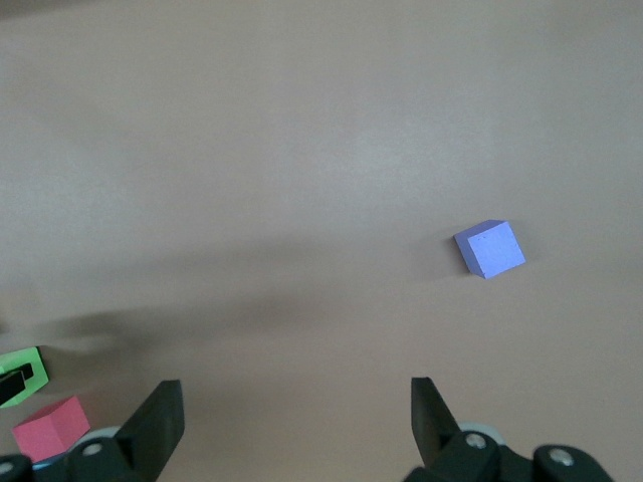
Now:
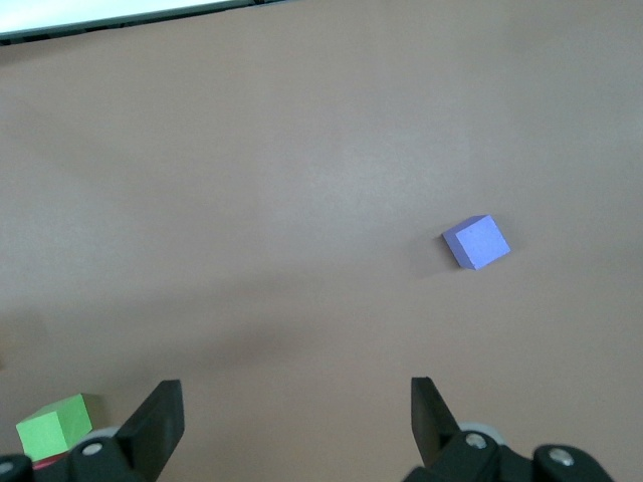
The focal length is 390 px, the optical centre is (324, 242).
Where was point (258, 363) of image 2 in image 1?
[250, 352]
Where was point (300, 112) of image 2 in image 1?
[314, 93]
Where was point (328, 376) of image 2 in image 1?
[320, 372]
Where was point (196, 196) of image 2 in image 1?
[197, 174]
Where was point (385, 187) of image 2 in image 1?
[397, 181]
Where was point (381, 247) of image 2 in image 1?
[387, 244]
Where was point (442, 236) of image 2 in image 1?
[454, 238]
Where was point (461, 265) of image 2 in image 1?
[471, 271]
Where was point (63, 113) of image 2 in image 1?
[64, 76]
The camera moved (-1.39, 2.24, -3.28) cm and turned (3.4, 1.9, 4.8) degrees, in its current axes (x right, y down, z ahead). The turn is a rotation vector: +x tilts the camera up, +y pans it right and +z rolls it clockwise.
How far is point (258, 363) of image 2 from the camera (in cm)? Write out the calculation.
In image 1: (250, 352)
Lens distortion: small
Without the rotation = (250, 352) rotated by (-3.4, -1.9, -4.8) degrees = (246, 385)
Shift in y = 385 - 363 = 22 px
Pixels from centre = 385 - 242 = 143 px
Depth = (focal length * move down - pixels from centre * move ahead) / shift = (390 * 2.24 - 143 * (-3.28)) / 22 = (873.6 - (-469.04)) / 22 = 1342.64 / 22 = 61.0 cm
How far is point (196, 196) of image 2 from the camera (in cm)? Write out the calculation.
In image 1: (197, 174)
Lens distortion: small
Without the rotation = (197, 174) rotated by (-3.4, -1.9, -4.8) degrees = (179, 208)
Shift in x = 179 - 196 = -17 px
Pixels from centre = 179 - 324 = -145 px
Depth = (focal length * move right - pixels from centre * move ahead) / shift = (390 * (-1.39) - (-145) * (-3.28)) / (-17) = (-542.1 - 475.6) / (-17) = -1017.7 / (-17) = 59.9 cm
